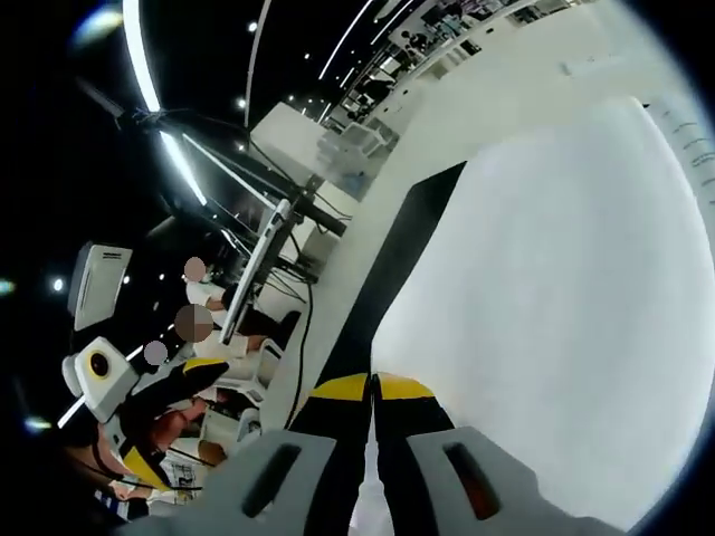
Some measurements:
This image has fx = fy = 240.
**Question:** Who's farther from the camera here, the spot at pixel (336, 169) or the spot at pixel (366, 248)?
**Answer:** spot at pixel (336, 169)

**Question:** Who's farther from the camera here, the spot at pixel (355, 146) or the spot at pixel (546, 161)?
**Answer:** spot at pixel (355, 146)

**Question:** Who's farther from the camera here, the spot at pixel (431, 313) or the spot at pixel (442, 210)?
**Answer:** spot at pixel (442, 210)

